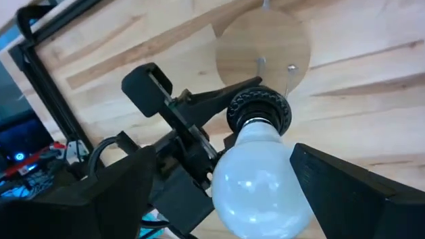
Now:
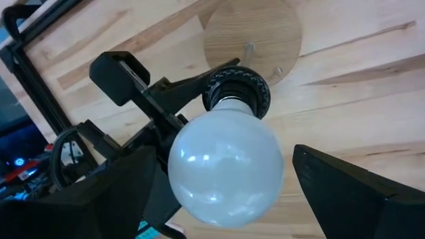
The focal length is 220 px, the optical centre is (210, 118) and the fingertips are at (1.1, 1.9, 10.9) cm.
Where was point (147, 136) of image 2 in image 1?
[174, 148]
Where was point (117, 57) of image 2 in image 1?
[148, 71]
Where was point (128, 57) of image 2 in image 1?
[154, 69]
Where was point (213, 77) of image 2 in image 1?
[240, 96]
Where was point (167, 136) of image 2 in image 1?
[191, 147]
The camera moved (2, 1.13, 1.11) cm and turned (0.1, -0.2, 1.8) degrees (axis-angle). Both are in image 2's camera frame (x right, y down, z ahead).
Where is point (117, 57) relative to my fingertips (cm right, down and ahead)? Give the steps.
In image 1: (148, 71)
Lens distortion: small
Without the rotation = (148, 71) rotated by (-0.1, 0.2, -1.8) degrees = (147, 73)
Disparity in x = 147 - 117 = 30 px
Pixels from centre = 147 - 210 = -63 px
Depth = (focal length · move right - pixels from centre · move ahead) / disparity = (220 · 2 - (-63) · 1.11) / 30 = (440 - (-69.93)) / 30 = 509.93 / 30 = 17.0 cm
Right of the camera = (x - centre x) · depth / focal length = (117 - 210) · 17.0 / 220 = -7.2 cm
Down from the camera = (y - centre y) · depth / focal length = (57 - 118) · 17.0 / 220 = -4.7 cm
Offset = (right, down, depth) - fingertips = (-7.2, -4.7, 17.0) - (1.1, 1.9, 10.9) = (-8.3, -6.6, 6.1) cm
Between the fingers? no
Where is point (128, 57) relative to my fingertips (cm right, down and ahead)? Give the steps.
In image 1: (154, 69)
Lens distortion: small, but the point shifts too little to triangulate reliably
Depth by eye ≈ 20.4 cm
Right of the camera = (x - centre x) · depth / focal length = (128 - 210) · 20.4 / 220 = -7.6 cm
Down from the camera = (y - centre y) · depth / focal length = (57 - 118) · 20.4 / 220 = -5.7 cm
Offset = (right, down, depth) - fingertips = (-7.6, -5.7, 20.4) - (1.1, 1.9, 10.9) = (-8.7, -7.6, 9.5) cm
Between the fingers? no
